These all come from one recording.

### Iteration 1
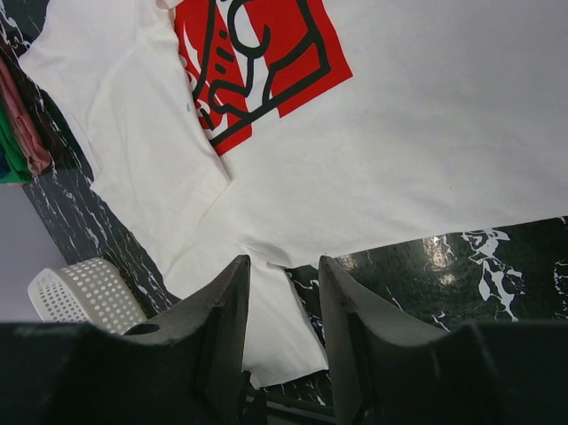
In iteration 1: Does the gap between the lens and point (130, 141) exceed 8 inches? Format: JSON {"estimate": true}

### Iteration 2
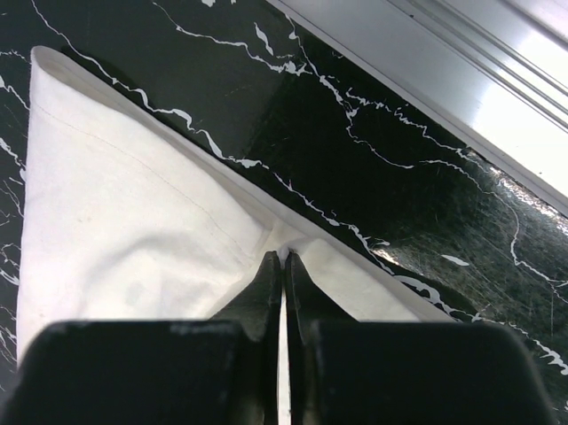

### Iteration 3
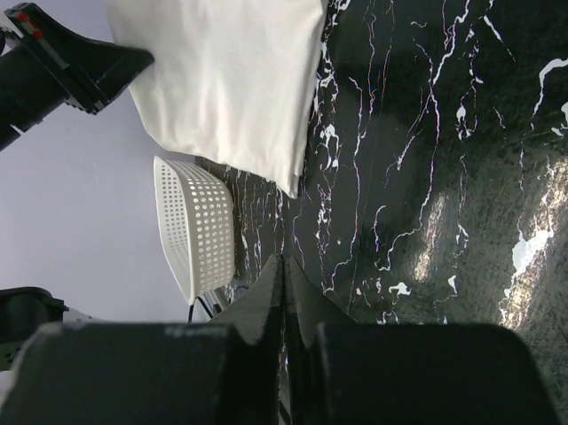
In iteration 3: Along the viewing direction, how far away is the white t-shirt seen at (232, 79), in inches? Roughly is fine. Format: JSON {"estimate_in": 15}
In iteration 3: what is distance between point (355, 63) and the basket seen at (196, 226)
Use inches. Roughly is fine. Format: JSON {"estimate_in": 14}
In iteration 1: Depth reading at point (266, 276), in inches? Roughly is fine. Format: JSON {"estimate_in": 14}
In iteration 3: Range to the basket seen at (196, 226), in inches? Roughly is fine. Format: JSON {"estimate_in": 21}
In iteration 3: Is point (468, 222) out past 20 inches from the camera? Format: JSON {"estimate": false}
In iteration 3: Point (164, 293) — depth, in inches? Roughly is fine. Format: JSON {"estimate_in": 38}
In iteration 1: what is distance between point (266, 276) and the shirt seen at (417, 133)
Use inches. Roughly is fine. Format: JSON {"estimate_in": 8}
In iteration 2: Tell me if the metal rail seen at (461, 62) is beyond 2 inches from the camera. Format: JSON {"estimate": true}
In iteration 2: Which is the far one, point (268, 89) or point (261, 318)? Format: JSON {"estimate": "point (268, 89)"}
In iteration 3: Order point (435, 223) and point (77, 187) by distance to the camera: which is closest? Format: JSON {"estimate": "point (435, 223)"}
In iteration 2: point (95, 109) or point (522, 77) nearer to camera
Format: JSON {"estimate": "point (522, 77)"}
